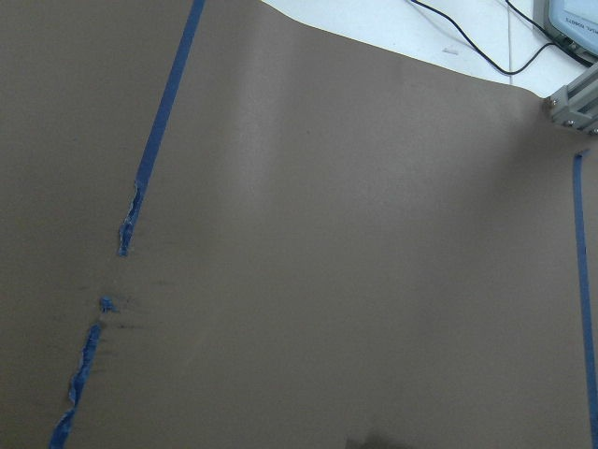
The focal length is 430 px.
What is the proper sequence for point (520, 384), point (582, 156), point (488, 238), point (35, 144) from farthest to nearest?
point (582, 156), point (488, 238), point (520, 384), point (35, 144)

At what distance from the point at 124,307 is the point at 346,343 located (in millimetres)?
163

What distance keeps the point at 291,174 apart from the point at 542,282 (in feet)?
0.798

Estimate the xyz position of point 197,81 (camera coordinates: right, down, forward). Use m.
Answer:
(-0.087, -0.124, 0.372)

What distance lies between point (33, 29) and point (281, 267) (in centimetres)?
28.1

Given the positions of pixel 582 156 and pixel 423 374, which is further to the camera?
pixel 582 156

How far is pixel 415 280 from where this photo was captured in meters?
0.360

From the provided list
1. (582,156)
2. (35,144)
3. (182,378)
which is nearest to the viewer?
(182,378)

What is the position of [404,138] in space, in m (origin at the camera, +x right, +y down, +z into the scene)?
(0.097, -0.082, 0.403)

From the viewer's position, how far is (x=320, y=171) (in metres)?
0.372

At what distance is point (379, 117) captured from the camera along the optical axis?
1.327 feet

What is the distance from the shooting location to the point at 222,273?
326 millimetres

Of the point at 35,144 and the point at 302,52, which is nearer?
the point at 35,144

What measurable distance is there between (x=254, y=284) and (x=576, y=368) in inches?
11.08

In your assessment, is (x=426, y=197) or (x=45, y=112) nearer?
(x=45, y=112)

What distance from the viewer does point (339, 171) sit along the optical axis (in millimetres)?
376

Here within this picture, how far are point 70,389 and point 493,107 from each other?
442mm

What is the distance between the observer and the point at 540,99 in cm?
45.7

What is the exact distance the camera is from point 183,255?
0.323m

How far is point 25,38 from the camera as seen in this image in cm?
34.9

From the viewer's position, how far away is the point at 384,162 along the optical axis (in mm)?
390

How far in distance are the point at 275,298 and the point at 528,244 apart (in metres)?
0.240

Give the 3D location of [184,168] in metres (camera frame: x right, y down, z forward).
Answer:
(-0.091, -0.046, 0.345)
